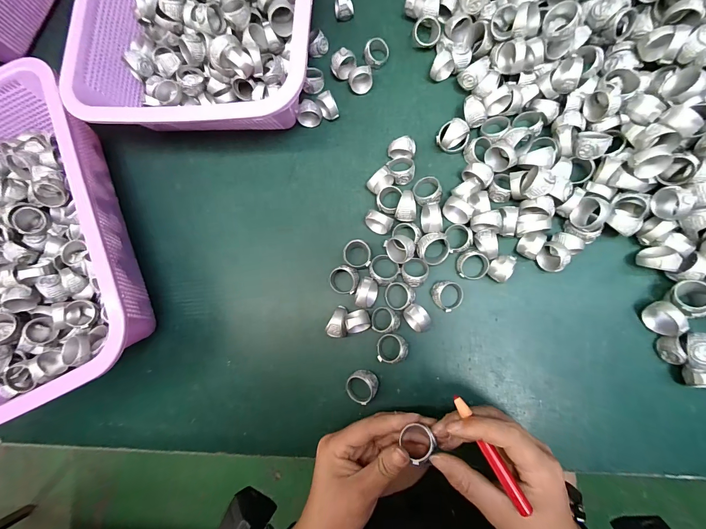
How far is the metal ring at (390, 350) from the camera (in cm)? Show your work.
Edges: (376, 348), (408, 348)
Real size ≈ 2.8 cm
Size in pixels = 408 − 376 = 32 px
Focal length ≈ 330 px
Depth = focal length × real size ÷ size in pixels = 330 × 2.8 ÷ 32 = 28.9 cm
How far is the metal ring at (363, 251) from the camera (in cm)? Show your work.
Edges: (357, 239), (357, 269)
Real size ≈ 2.8 cm
Size in pixels = 269 − 239 = 30 px
Depth = focal length × real size ÷ size in pixels = 330 × 2.8 ÷ 30 = 30.8 cm
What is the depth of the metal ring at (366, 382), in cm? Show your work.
Edges: (362, 369), (362, 406)
Real size ≈ 3.2 cm
Size in pixels = 406 − 369 = 37 px
Depth = focal length × real size ÷ size in pixels = 330 × 3.2 ÷ 37 = 28.5 cm
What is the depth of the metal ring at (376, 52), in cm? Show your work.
Edges: (376, 37), (376, 68)
Real size ≈ 3.1 cm
Size in pixels = 68 − 37 = 31 px
Depth = focal length × real size ÷ size in pixels = 330 × 3.1 ÷ 31 = 33.0 cm
